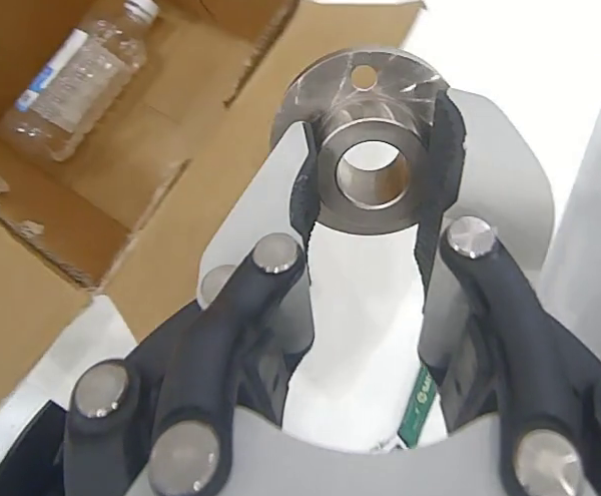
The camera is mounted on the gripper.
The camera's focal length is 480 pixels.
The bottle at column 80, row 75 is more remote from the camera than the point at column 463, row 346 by 0.395 metres.
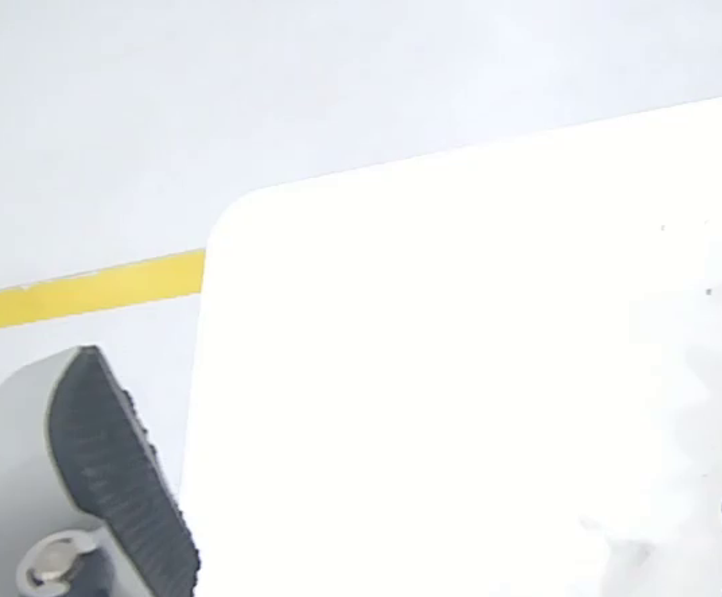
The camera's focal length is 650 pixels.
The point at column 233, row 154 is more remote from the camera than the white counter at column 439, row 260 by 1.020 metres.
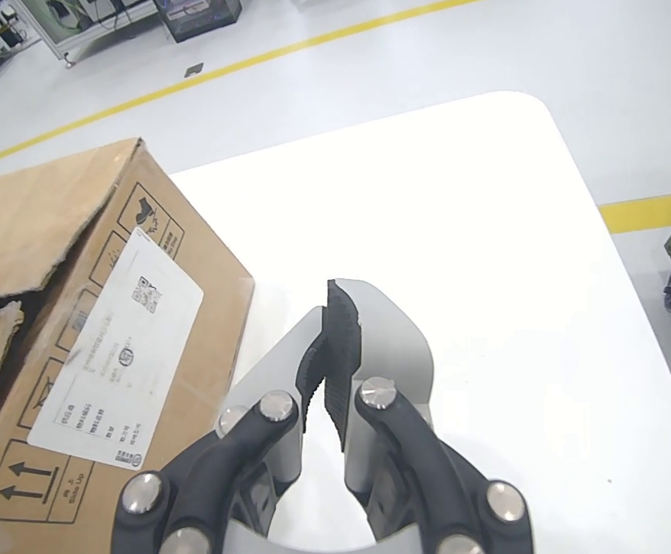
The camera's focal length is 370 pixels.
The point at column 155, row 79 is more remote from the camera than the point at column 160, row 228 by 2.056 metres.
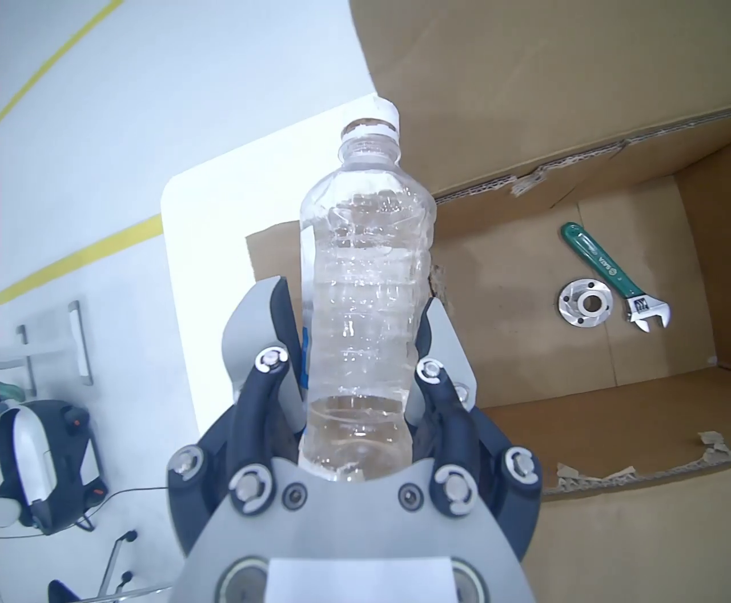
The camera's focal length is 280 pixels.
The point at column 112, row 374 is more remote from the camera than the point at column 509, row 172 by 1.206 metres.
